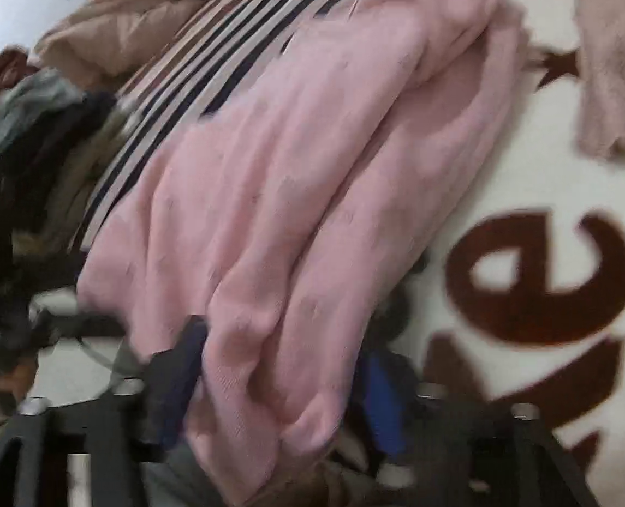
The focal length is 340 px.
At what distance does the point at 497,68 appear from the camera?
0.407ft

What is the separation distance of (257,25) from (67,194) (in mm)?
358

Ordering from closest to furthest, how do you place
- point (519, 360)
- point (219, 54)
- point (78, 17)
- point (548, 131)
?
point (519, 360), point (548, 131), point (219, 54), point (78, 17)

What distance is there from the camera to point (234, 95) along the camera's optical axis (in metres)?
0.292

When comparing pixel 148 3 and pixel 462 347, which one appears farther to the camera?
pixel 148 3

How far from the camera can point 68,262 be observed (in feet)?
0.624

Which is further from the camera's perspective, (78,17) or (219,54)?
(78,17)

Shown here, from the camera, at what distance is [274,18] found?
0.386m

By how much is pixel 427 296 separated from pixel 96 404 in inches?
4.43

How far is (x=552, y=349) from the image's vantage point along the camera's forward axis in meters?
0.086

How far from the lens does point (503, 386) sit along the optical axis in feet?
0.302

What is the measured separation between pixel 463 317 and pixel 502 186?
5.7 cm

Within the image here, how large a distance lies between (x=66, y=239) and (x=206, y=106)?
239 millimetres

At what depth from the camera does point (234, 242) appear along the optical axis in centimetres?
11.9

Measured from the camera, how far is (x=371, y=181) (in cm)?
11.3

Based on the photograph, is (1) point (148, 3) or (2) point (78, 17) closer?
(2) point (78, 17)

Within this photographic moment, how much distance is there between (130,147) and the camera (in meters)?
0.370

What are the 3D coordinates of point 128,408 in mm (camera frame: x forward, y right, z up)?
(66, -43, -39)

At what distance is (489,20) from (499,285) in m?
0.135

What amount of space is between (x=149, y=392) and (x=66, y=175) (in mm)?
391

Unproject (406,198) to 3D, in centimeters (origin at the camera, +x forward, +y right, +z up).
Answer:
(11.4, 3.3, 1.9)

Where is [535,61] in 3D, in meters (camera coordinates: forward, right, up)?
(0.137, 0.132, 0.106)

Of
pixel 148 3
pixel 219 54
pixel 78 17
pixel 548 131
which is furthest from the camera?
pixel 148 3
